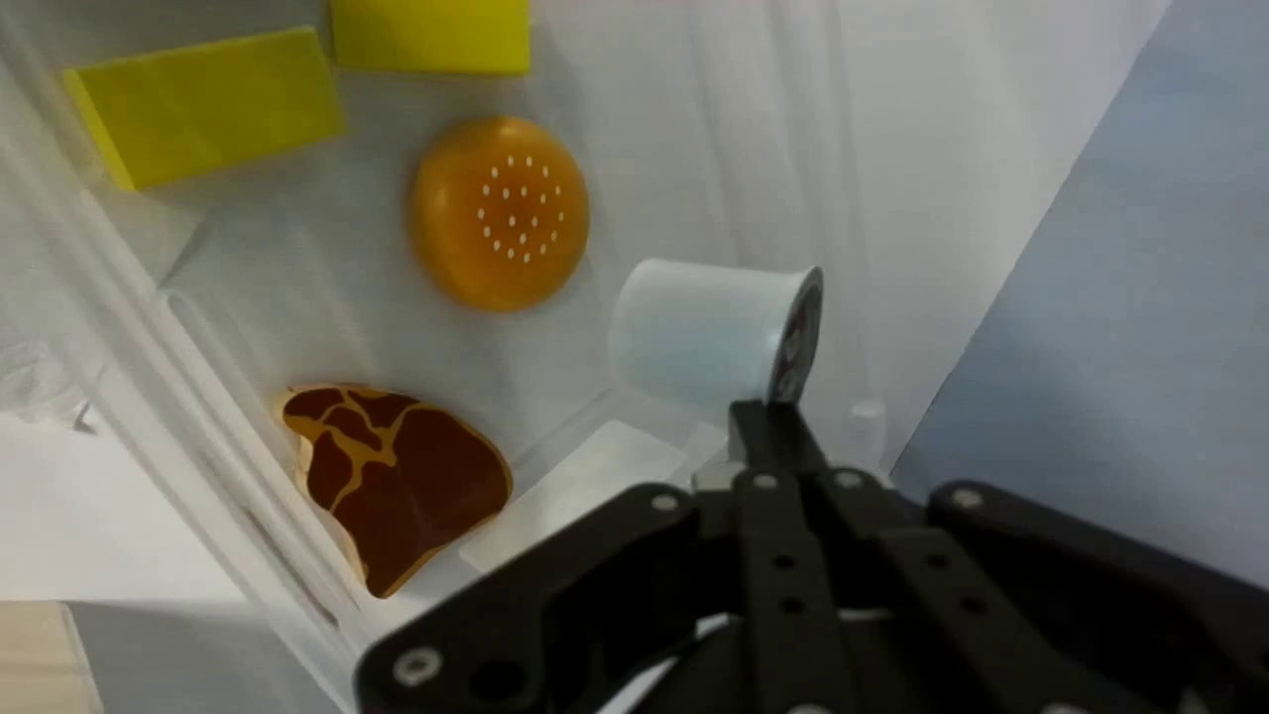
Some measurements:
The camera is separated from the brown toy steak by 24.7 centimetres.
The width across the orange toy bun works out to 6.9 centimetres.
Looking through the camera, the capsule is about 17.9 centimetres away.
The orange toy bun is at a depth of 25.1 centimetres.
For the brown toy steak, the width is 5.2 centimetres.
